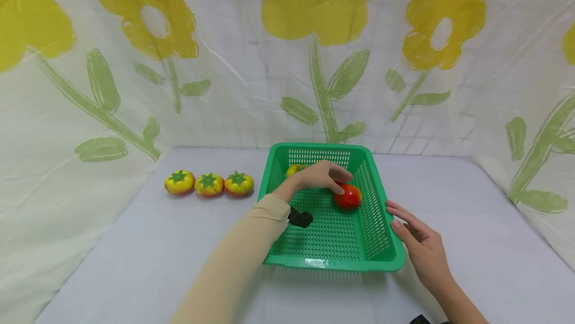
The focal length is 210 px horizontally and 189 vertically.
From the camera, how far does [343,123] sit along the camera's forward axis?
2.033ft

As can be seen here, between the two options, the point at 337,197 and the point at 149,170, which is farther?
the point at 149,170

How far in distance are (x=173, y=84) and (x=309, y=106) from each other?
1.187ft

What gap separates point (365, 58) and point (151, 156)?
637mm

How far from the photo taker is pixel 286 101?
23.14 inches

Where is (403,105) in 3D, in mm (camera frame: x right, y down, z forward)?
(299, -169, 567)

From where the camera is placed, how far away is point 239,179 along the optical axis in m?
0.55

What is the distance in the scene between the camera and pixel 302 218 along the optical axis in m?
0.40

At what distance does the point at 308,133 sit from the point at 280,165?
158 mm

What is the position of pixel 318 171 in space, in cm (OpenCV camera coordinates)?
(5.9, 2.1, 45.1)

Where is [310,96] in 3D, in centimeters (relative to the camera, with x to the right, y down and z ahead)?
(5.3, -19.5, 57.1)

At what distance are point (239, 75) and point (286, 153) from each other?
0.25 meters

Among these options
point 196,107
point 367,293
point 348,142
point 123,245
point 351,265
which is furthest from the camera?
point 348,142

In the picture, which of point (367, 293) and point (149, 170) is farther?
point (149, 170)

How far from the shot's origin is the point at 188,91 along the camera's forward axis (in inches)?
22.44

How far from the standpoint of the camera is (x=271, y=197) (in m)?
0.38

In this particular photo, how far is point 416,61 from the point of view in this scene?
0.48 meters

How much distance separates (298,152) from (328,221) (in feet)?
0.71

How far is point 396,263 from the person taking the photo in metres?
0.35

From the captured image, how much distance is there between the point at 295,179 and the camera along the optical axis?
0.42 metres

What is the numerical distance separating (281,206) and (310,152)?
0.26 m

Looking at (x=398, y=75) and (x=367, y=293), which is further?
(x=398, y=75)

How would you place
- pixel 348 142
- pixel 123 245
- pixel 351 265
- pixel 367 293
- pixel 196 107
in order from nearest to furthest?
pixel 351 265, pixel 367 293, pixel 123 245, pixel 196 107, pixel 348 142
